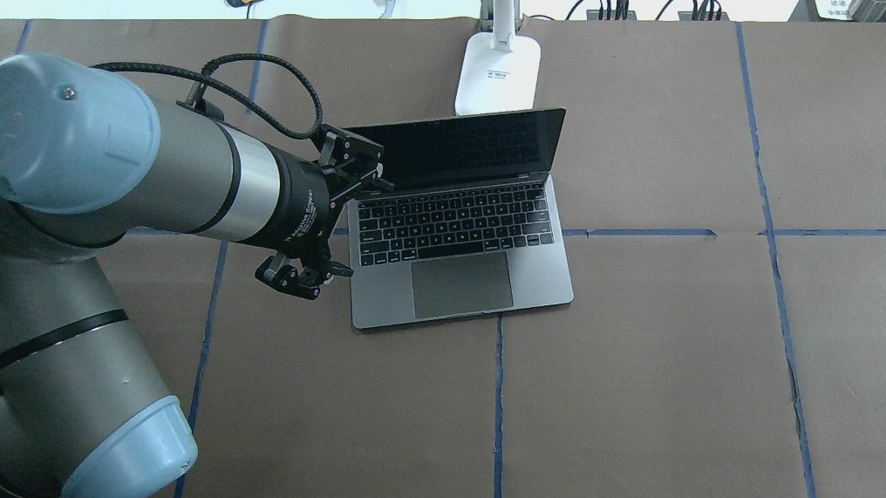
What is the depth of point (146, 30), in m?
1.03
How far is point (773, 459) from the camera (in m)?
0.79
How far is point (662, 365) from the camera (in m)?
0.83
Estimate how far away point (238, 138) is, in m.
0.39
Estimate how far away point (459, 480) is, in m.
0.77
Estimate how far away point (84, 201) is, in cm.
30.8
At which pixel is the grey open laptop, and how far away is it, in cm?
(447, 216), 89.5 cm
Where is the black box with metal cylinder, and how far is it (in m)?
(863, 7), 1.078 m
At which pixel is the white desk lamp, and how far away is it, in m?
(499, 70), 0.970 m
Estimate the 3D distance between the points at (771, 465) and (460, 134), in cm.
62.9
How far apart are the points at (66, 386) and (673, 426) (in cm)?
65.4
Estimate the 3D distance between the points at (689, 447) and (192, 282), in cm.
71.9
